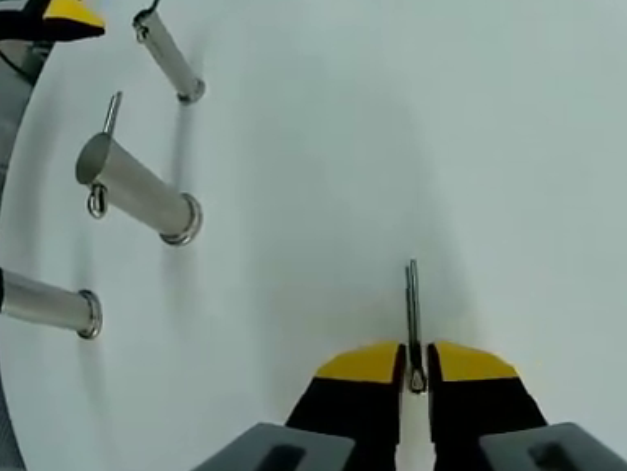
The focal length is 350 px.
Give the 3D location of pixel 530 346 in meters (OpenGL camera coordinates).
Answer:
(0.084, -0.048, -0.114)

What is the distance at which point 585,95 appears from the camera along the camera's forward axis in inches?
5.39

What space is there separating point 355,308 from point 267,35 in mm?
170

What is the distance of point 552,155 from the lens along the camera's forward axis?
0.436 ft

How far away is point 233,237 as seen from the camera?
6.09 inches

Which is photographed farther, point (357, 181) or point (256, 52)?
point (256, 52)

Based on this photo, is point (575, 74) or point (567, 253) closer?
point (567, 253)

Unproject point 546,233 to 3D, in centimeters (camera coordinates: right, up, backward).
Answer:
(9.9, -0.2, -12.5)

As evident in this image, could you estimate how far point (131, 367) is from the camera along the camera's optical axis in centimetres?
14.8

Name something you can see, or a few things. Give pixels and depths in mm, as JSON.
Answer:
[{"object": "loose cotter pin", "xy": [412, 302], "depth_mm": 129}]

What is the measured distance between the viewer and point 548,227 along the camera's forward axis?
0.125m

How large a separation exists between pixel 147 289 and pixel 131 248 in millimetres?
25

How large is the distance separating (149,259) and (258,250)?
0.201 ft

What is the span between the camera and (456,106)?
151 mm

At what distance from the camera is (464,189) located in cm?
13.8

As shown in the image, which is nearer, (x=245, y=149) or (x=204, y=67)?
(x=245, y=149)

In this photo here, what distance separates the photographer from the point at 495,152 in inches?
5.51
